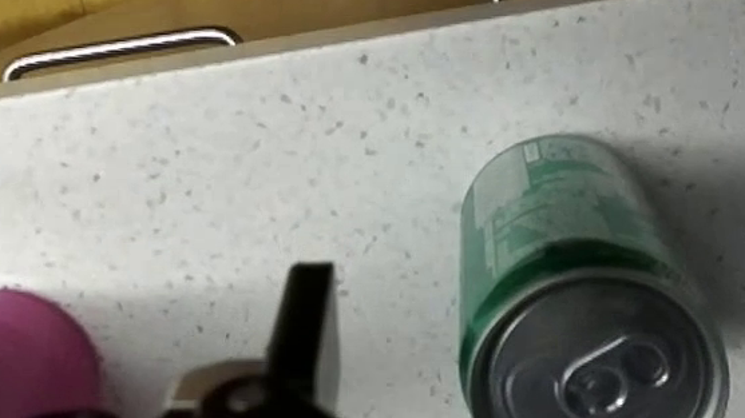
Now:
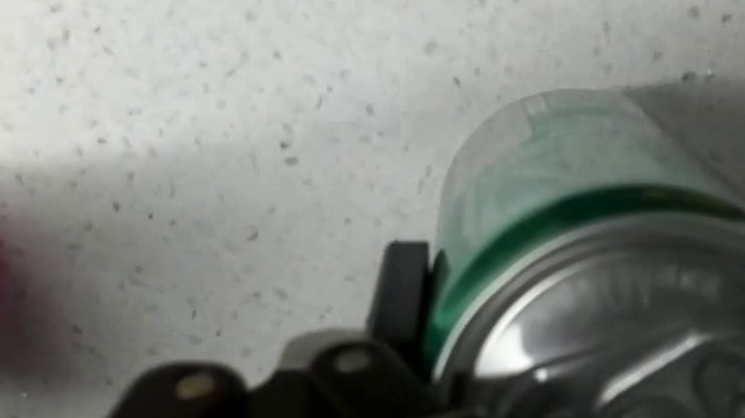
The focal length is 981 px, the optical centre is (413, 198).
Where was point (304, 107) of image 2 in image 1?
[354, 252]
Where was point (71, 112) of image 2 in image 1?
[165, 256]
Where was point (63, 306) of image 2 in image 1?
[153, 406]
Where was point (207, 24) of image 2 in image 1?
[278, 189]
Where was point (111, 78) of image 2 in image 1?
[198, 229]
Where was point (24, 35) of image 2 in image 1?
[128, 196]
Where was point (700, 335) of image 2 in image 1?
moved
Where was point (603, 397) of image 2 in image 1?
moved
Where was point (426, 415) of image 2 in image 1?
on the gripper
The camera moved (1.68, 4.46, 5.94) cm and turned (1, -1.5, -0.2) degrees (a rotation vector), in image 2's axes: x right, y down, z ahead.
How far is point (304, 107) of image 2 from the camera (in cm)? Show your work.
In image 1: (354, 252)
Lens distortion: small
With the camera's turn undone = (354, 252) rotated by (-1, 1.5, 0.2) degrees = (379, 269)
Shift in y = 269 - 107 = 162 px
Pixels from centre = 269 - 198 = 71 px
Depth = (focal length * move down - pixels from centre * move ahead) / shift = (981 * 4.46 - 71 * 5.94) / 162 = (4375.26 - 421.74) / 162 = 3953.52 / 162 = 24.4 cm
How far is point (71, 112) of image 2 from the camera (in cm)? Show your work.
In image 1: (165, 256)
Lens distortion: small
With the camera's turn undone = (165, 256) rotated by (-1, 1.5, 0.2) degrees = (192, 272)
Shift in y = 272 - 112 = 160 px
Pixels from centre = 272 - 198 = 74 px
Depth = (focal length * move down - pixels from centre * move ahead) / shift = (981 * 4.46 - 74 * 5.94) / 160 = (4375.26 - 439.56) / 160 = 3935.7 / 160 = 24.6 cm
